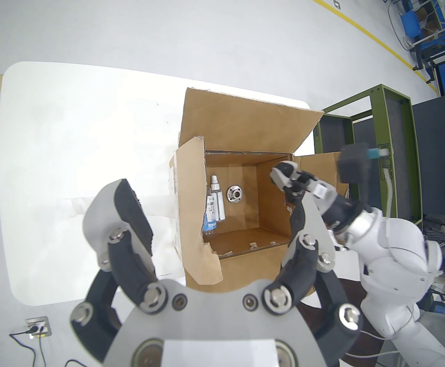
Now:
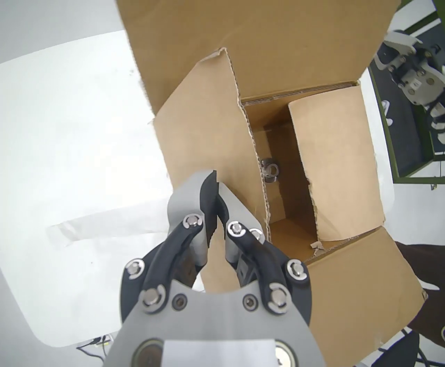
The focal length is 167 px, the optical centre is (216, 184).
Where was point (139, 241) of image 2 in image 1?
hidden
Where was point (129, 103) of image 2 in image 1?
[150, 125]
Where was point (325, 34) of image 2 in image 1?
[274, 130]
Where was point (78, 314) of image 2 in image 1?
[62, 276]
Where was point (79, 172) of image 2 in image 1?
[99, 163]
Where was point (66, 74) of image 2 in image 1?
[108, 91]
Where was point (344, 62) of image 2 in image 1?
[284, 143]
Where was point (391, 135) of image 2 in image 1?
hidden
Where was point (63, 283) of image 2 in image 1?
[57, 247]
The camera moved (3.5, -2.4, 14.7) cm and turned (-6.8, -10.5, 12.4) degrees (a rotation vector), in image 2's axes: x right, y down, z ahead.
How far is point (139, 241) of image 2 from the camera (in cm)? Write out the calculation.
Match in image 1: hidden, so can't triangulate
Estimated depth ≈ 33.4 cm
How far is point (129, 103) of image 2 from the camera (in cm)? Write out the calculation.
Match in image 1: (150, 125)
Lens distortion: small
With the camera's turn undone = (150, 125) rotated by (6.8, 10.5, -12.4) degrees = (168, 119)
Shift in x = 168 - 129 = 39 px
Pixels from centre = 168 - 216 = -48 px
Depth = (focal length × move right - pixels from centre × move ahead) / shift = (167 × 3.5 - (-48) × 14.7) / 39 = (584.5 - (-705.6)) / 39 = 1290.1 / 39 = 33.1 cm
